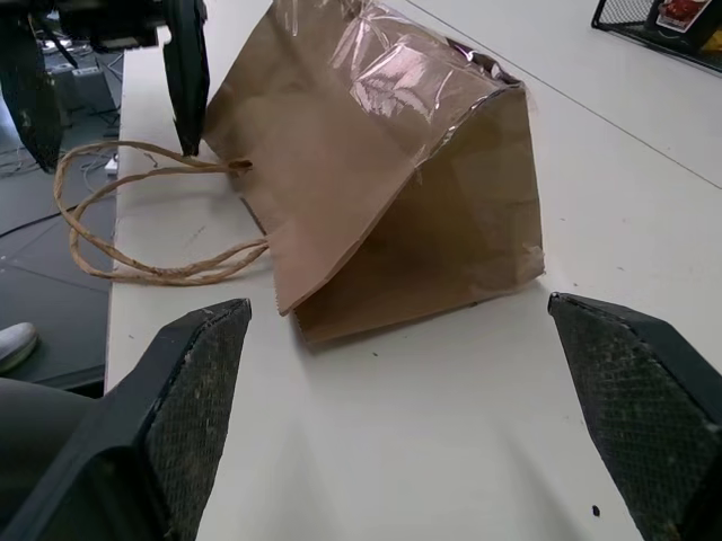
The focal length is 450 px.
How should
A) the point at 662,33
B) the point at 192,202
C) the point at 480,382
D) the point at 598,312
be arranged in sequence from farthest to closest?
the point at 662,33 > the point at 192,202 > the point at 480,382 > the point at 598,312

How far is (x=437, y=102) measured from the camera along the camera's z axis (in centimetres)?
15.1

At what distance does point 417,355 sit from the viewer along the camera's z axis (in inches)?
7.25

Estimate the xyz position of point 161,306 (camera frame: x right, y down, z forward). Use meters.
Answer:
(-0.088, 0.016, 0.202)

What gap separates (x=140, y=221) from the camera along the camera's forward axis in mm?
242

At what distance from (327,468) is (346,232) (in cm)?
8.2

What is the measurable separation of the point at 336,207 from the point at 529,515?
4.90 inches

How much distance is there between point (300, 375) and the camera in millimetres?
176

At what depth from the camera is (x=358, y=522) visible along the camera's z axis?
0.138 metres

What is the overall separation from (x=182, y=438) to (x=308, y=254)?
114 mm

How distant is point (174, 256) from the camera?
0.221 meters

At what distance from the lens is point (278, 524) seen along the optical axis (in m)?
0.136

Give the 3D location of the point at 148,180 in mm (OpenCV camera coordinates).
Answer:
(-126, -55, 269)

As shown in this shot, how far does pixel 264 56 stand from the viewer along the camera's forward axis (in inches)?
9.23

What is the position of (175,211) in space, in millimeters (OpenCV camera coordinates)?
(-100, -33, 248)

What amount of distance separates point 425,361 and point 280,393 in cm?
6.0

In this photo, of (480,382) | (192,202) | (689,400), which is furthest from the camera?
(192,202)

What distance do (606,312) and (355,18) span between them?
6.63 inches

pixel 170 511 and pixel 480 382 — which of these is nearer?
pixel 170 511

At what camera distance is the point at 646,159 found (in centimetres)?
30.9

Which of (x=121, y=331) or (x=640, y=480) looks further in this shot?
(x=121, y=331)

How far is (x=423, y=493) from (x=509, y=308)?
0.094 metres

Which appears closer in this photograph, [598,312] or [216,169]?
[598,312]
